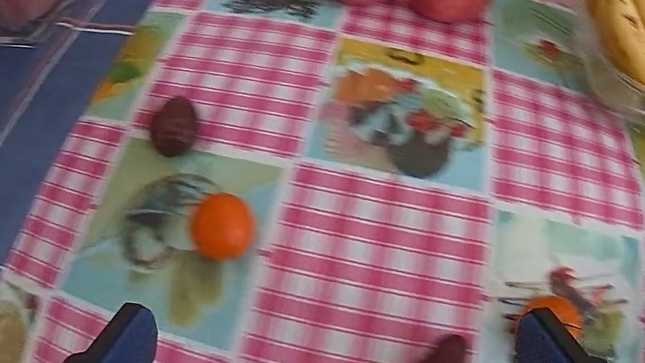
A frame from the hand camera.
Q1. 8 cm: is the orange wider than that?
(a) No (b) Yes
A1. (a)

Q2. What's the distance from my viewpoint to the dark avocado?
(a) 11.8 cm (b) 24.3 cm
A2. (b)

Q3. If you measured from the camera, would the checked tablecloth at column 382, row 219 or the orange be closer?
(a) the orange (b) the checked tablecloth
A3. (a)

